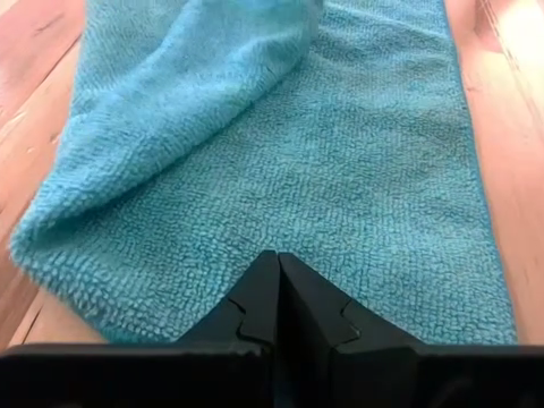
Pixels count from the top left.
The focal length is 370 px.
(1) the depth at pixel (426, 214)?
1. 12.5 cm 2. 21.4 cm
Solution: 1. 12.5 cm
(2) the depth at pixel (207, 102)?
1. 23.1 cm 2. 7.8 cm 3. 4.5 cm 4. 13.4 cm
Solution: 4. 13.4 cm
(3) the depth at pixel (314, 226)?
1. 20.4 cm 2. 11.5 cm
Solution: 2. 11.5 cm
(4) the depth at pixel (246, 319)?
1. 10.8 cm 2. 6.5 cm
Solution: 2. 6.5 cm
